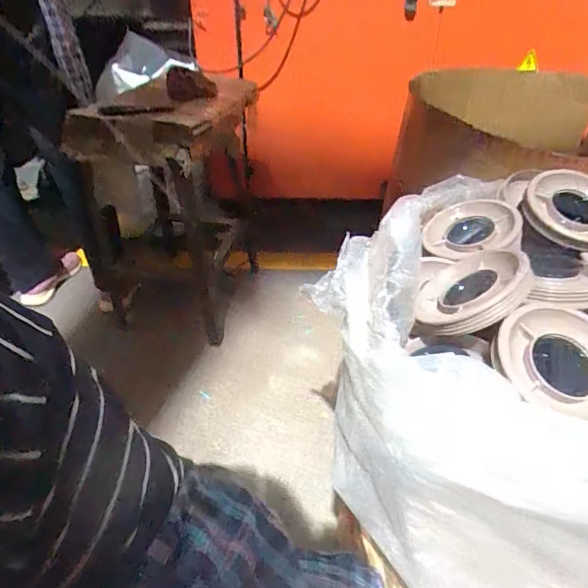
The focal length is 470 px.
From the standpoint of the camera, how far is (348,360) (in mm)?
480

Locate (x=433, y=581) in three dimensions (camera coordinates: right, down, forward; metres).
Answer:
(0.110, 0.228, 0.370)

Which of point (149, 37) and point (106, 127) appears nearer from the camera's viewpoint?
point (106, 127)

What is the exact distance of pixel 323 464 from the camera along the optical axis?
3.258ft

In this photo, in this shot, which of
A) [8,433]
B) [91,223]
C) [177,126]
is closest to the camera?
[8,433]

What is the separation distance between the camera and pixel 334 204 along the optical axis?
1.713 meters

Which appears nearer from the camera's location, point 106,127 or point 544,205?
point 544,205

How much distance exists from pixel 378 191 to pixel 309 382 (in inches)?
29.15

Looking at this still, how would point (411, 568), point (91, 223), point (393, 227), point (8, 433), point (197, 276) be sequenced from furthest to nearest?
point (197, 276)
point (91, 223)
point (393, 227)
point (411, 568)
point (8, 433)

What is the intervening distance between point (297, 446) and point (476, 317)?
0.661 meters

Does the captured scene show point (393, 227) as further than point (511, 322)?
Yes

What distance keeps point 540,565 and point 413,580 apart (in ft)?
0.314

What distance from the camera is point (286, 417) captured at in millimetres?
1080

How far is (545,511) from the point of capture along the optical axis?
31.9 centimetres

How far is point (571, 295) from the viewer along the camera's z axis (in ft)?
1.647

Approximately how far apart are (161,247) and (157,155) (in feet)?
1.877

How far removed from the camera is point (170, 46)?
1457 millimetres

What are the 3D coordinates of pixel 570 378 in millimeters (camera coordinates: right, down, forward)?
(262, 81, 443)

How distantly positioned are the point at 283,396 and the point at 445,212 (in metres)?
0.636

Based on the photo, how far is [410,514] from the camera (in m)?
0.370

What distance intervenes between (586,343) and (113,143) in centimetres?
87.9

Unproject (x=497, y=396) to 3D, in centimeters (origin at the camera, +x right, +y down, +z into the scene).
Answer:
(15.2, 7.7, 35.1)

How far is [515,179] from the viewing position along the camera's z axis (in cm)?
72.4
